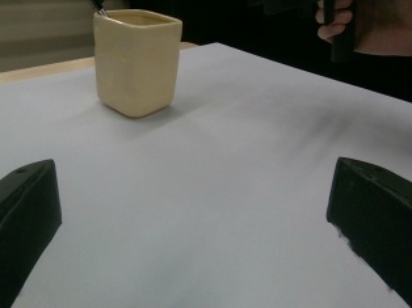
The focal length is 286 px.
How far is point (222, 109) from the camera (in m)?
0.402
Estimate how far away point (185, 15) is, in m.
1.339
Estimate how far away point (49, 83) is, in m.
0.418
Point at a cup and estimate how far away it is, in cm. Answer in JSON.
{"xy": [138, 60], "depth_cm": 30.6}
